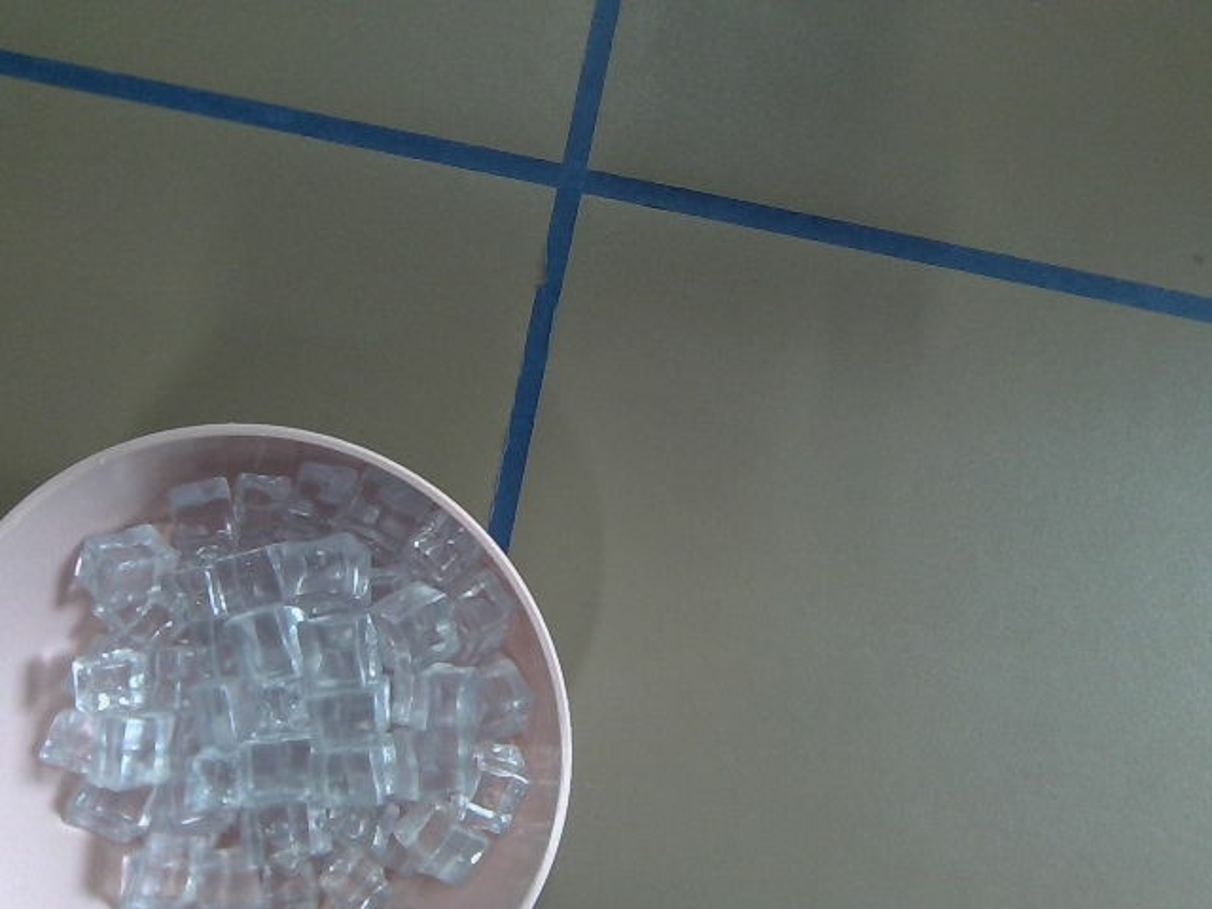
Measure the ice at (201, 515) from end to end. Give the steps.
Actual size ≈ 2.8 cm
Endpoints: (198, 481), (206, 560)
Size in pixels = √((206 - 198)² + (560 - 481)²) = 79 px
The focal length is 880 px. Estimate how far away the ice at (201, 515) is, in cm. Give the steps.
Depth = focal length × actual size / size in pixels = 880 × 2.8 / 79 = 31.2 cm
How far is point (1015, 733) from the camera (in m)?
0.371
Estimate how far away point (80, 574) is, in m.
0.308
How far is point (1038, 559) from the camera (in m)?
0.369
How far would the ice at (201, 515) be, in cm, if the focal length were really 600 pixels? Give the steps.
Depth = focal length × actual size / size in pixels = 600 × 2.8 / 79 = 21.3 cm
